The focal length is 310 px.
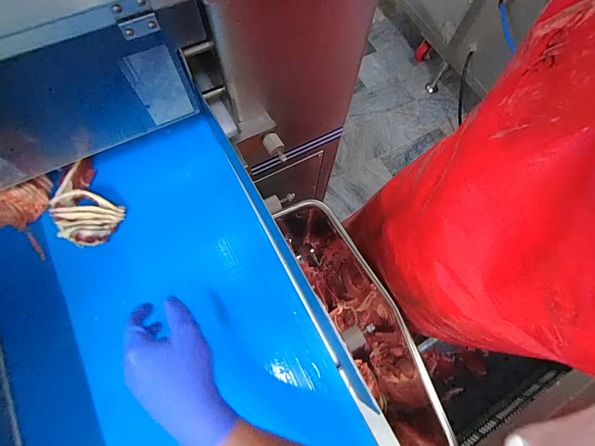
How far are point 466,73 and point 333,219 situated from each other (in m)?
1.048

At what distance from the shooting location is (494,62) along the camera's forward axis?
1.239m

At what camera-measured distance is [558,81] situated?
18.5 centimetres

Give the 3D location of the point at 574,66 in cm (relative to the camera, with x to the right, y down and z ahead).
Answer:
(15.9, -9.0, 17.6)

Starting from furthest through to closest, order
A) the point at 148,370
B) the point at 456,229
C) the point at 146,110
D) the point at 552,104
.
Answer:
1. the point at 146,110
2. the point at 456,229
3. the point at 148,370
4. the point at 552,104

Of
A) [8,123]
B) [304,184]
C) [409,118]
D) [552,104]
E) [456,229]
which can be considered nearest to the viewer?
[552,104]

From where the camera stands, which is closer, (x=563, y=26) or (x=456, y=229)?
(x=563, y=26)

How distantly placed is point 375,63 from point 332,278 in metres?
1.181

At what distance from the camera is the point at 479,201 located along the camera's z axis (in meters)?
0.264

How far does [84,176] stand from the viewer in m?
0.476

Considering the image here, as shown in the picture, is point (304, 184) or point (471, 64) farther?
point (471, 64)

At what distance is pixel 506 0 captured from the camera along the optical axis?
1.038m

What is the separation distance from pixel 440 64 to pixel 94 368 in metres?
1.813

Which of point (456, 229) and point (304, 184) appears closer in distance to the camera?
point (456, 229)

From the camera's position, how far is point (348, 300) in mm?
1014

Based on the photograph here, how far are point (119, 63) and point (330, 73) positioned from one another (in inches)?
13.24

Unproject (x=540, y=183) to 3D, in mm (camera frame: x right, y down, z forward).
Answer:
(160, -26, 202)

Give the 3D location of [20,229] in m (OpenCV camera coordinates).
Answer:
(-0.410, 0.009, 0.452)

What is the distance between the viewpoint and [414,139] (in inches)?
57.81

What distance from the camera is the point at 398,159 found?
1441mm

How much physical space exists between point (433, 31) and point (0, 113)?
1.659 metres

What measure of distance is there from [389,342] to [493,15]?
1244 millimetres

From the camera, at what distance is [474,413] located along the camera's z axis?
2.950 ft
